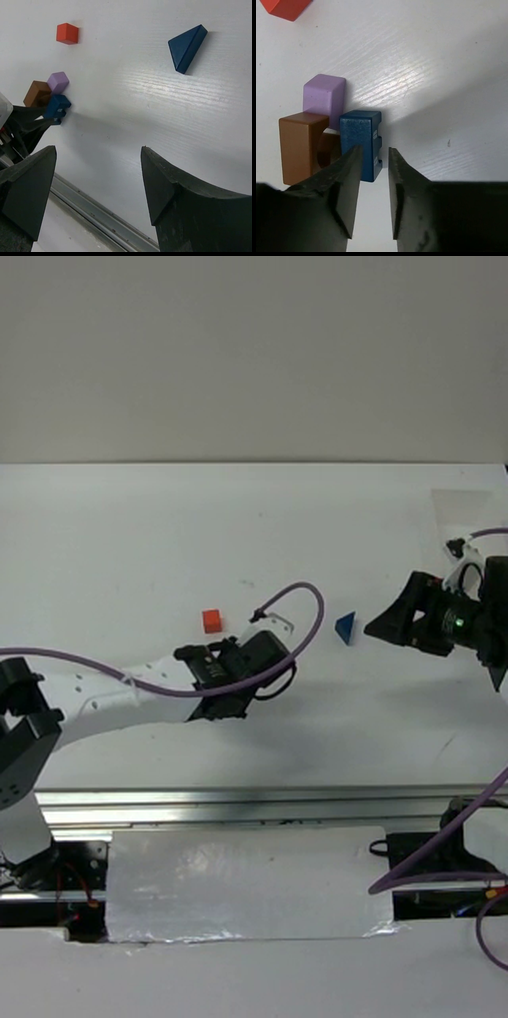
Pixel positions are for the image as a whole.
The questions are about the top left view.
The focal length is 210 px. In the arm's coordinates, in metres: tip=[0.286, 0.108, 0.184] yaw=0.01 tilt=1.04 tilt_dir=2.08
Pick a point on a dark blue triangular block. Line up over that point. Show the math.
Dark blue triangular block: pixel (187, 47)
Going straight down, the gripper lands at: (182, 137)
Offset right in the image ≈ 0.018 m
Offset up in the image ≈ 0.108 m
Image right, in the arm's axes = (cos(yaw), sin(yaw)) = (cos(0.01), sin(0.01)) = (1.000, 0.010)
Image up, in the arm's axes = (-sin(yaw), cos(yaw)) = (-0.010, 1.000)
Move = offset right · image right + offset up · image up = 0.018 · (1.000, 0.010) + 0.108 · (-0.010, 1.000) = (0.017, 0.108) m
Goal = tip + move = (0.286, 0.108) + (0.017, 0.108) = (0.303, 0.216) m
Length of the move = √(0.017² + 0.108²) = 0.109 m
Lined up already (within 0.02 m)? 0.109 ≥ 0.02, so no
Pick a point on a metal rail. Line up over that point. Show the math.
Metal rail: pixel (101, 215)
Going straight down, the gripper lands at: (182, 137)
Offset right in the image ≈ -0.156 m
Offset up in the image ≈ -0.156 m
Image right, in the arm's axes = (cos(yaw), sin(yaw)) = (cos(0.01), sin(0.01)) = (1.000, 0.010)
Image up, in the arm's axes = (-sin(yaw), cos(yaw)) = (-0.010, 1.000)
Move = offset right · image right + offset up · image up = -0.156 · (1.000, 0.010) + (-0.156) · (-0.010, 1.000) = (-0.154, -0.158) m
Goal = tip + move = (0.286, 0.108) + (-0.154, -0.158) = (0.132, -0.050) m
Length of the move = √((-0.154)² + (-0.158)²) = 0.221 m
Lined up already (within 0.02 m)? 0.221 ≥ 0.02, so no
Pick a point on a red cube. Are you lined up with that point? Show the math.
Red cube: pixel (68, 33)
Going straight down, the gripper lands at: (182, 137)
Offset right in the image ≈ -0.197 m
Offset up in the image ≈ 0.184 m
Image right, in the arm's axes = (cos(yaw), sin(yaw)) = (cos(0.01), sin(0.01)) = (1.000, 0.010)
Image up, in the arm's axes = (-sin(yaw), cos(yaw)) = (-0.010, 1.000)
Move = offset right · image right + offset up · image up = -0.197 · (1.000, 0.010) + 0.184 · (-0.010, 1.000) = (-0.199, 0.182) m
Goal = tip + move = (0.286, 0.108) + (-0.199, 0.182) = (0.087, 0.290) m
Length of the move = √((-0.199)² + 0.182²) = 0.270 m
Lined up (within 0.02 m)? 0.270 ≥ 0.02, so no
